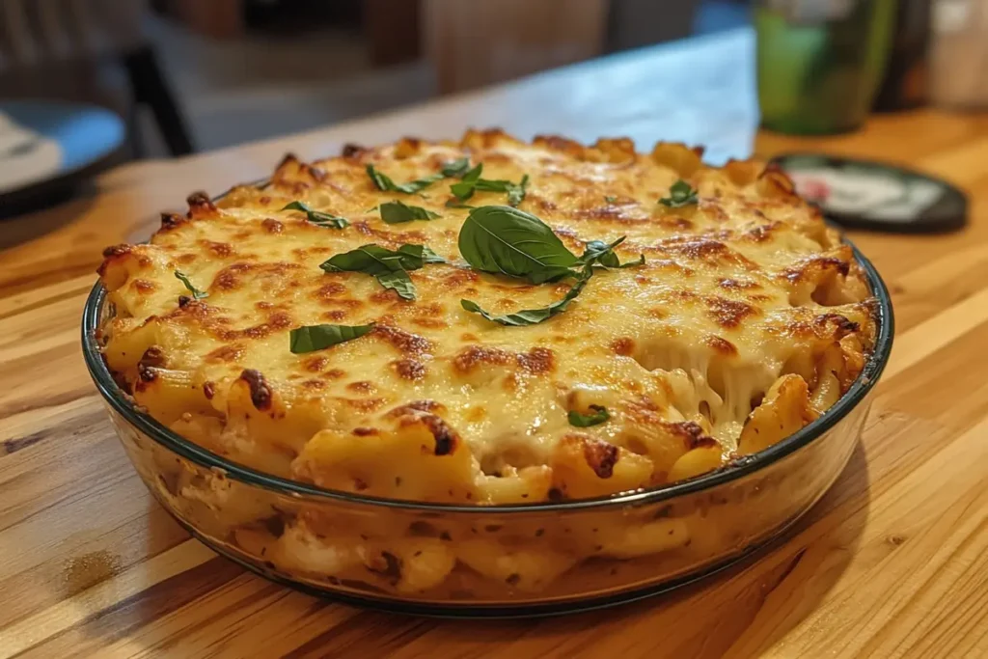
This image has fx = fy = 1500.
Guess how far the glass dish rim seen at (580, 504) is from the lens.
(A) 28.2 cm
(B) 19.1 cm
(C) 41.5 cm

(C) 41.5 cm

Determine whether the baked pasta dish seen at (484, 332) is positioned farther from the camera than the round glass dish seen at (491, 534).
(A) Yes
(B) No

(A) Yes

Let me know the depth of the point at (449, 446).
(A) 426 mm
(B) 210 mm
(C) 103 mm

(A) 426 mm

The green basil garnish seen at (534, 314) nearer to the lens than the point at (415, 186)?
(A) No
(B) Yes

(B) Yes

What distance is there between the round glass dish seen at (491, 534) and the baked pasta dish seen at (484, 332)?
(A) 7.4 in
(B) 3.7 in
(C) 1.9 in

(B) 3.7 in

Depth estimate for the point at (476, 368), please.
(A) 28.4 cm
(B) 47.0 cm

(B) 47.0 cm

